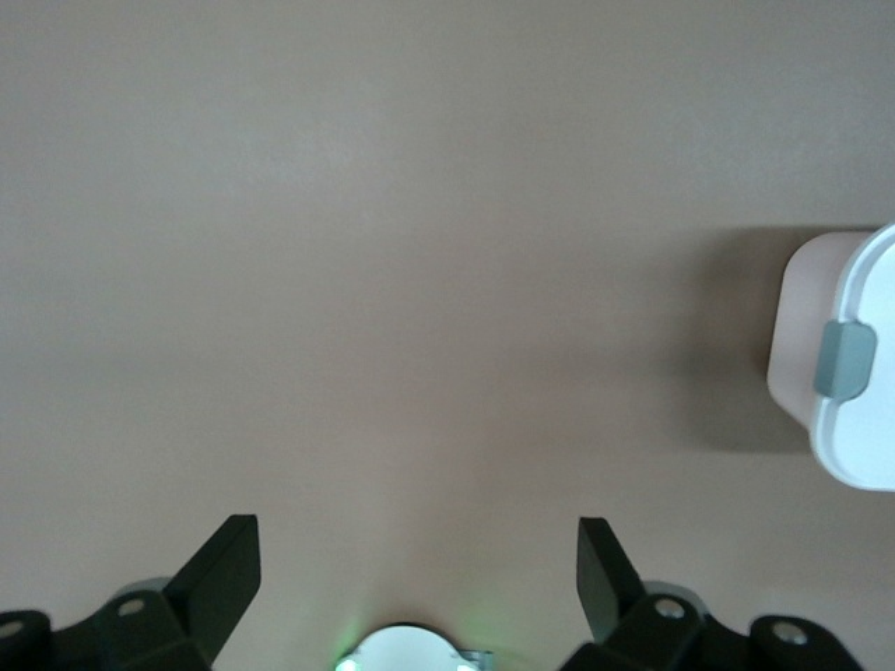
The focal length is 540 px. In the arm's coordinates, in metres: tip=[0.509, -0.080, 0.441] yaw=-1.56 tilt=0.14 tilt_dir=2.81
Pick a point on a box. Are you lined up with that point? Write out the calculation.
Box: at (846, 362)
Where the gripper would land: (461, 307)
Error right in the image ≈ 0.318 m
Error up in the image ≈ -0.024 m
Image right, in the arm's axes = (cos(yaw), sin(yaw)) = (cos(-1.56), sin(-1.56)) = (0.011, -1.000)
Image up, in the arm's axes = (-sin(yaw), cos(yaw)) = (1.000, 0.011)
Move = error right × image right + error up × image up = 0.318 × (0.011, -1.000) + (-0.024) × (1.000, 0.011) = (-0.021, -0.318) m
Goal = tip + move = (0.509, -0.080) + (-0.021, -0.318) = (0.488, -0.398) m
Distance to move = √((-0.021)² + (-0.318)²) = 0.319 m
Lined up (within 0.02 m)? 0.319 ≥ 0.02, so no
